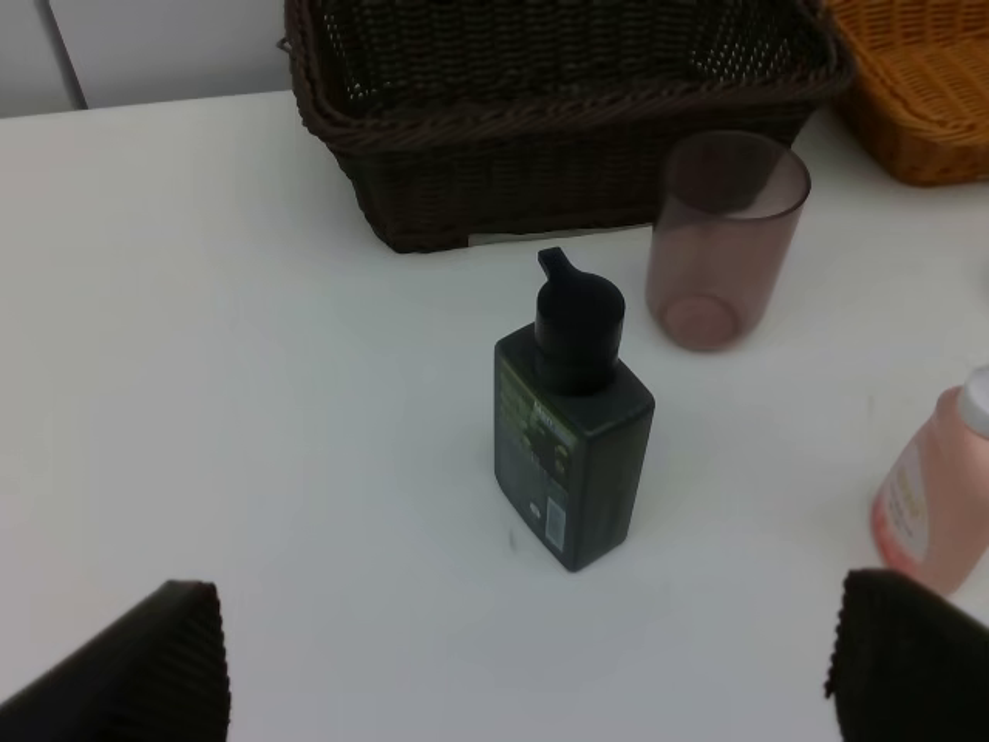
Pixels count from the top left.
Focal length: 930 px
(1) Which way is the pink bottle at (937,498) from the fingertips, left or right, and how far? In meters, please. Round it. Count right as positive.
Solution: 0.17
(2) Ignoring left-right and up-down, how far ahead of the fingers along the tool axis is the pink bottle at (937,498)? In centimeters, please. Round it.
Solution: 22
